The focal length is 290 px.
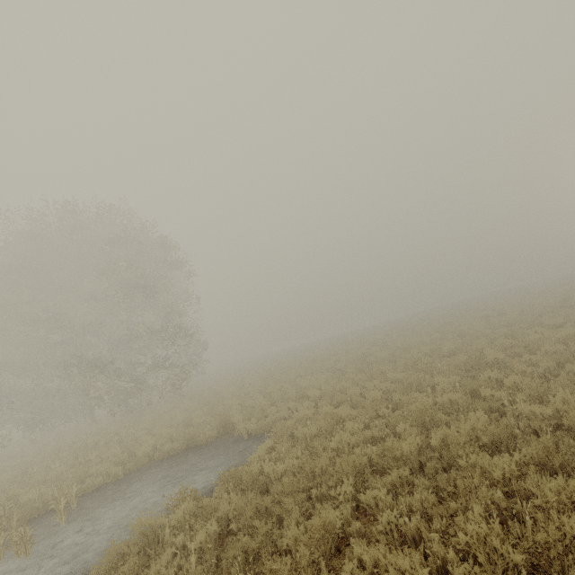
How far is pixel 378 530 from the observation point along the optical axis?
4.50m

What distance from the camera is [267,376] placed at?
21.5 metres

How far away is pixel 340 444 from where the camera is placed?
6.95 metres

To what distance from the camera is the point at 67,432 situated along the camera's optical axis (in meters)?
20.3

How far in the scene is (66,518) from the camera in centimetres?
820

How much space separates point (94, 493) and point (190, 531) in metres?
6.51

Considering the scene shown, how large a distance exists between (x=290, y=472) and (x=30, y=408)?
77.2ft

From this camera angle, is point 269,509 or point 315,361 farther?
point 315,361

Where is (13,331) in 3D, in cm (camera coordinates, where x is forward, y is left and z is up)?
(1994, 1903, -308)

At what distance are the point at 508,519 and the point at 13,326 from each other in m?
25.3

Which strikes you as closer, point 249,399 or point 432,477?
point 432,477

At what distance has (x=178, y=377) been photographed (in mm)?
22047

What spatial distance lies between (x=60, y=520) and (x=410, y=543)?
30.2ft

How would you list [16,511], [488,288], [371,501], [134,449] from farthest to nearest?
[488,288], [134,449], [16,511], [371,501]

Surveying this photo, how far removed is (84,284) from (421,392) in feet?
70.2

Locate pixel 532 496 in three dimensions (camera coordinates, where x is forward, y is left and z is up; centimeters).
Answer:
(413, -352, -300)

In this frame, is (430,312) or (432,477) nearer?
(432,477)

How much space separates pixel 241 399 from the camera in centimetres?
1606

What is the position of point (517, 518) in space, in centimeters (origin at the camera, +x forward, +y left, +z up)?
(409, -328, -329)

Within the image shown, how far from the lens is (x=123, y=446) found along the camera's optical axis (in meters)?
12.9

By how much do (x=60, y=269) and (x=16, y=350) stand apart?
22.6 feet

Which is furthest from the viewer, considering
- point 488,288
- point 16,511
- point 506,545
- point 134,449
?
point 488,288

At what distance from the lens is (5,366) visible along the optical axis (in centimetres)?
1991
